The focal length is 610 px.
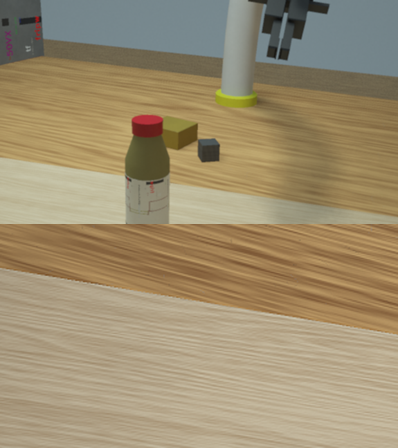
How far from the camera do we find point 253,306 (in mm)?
447

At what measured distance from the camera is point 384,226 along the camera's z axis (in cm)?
52.8

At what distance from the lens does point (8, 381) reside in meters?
0.384

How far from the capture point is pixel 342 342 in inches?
16.88

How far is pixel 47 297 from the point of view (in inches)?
17.02

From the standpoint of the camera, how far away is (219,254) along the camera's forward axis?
0.481 m
